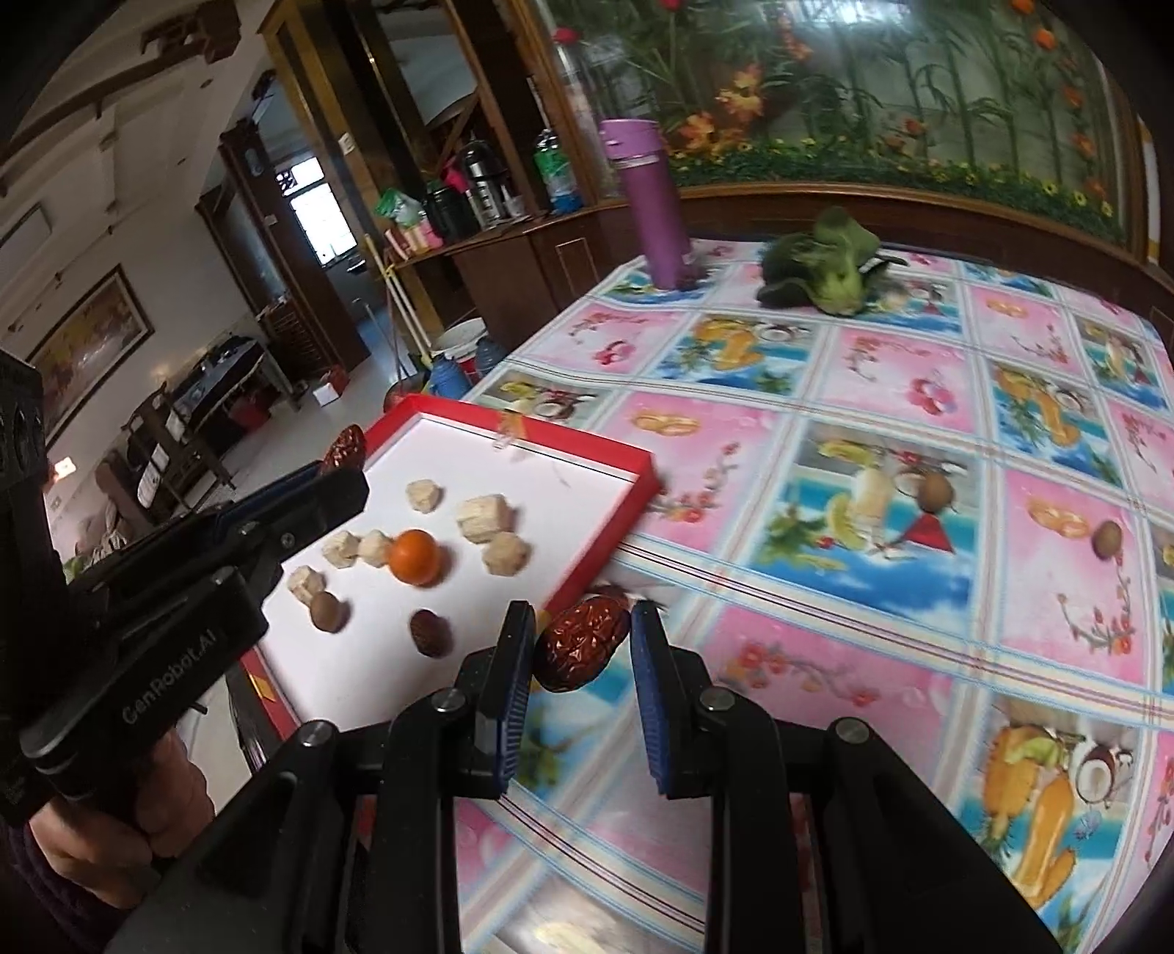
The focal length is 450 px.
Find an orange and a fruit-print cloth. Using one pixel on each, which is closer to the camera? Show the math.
Orange: at (413, 555), depth ≈ 24.1 cm
Fruit-print cloth: at (760, 422), depth ≈ 28.0 cm
Depths: 24.1 < 28.0
Answer: orange
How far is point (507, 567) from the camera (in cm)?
24.3
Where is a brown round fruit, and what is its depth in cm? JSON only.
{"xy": [328, 614], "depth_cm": 24.2}
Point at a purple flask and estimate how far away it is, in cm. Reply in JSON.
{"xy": [633, 144], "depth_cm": 36.4}
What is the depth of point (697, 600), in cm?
20.9
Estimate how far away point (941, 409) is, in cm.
23.4
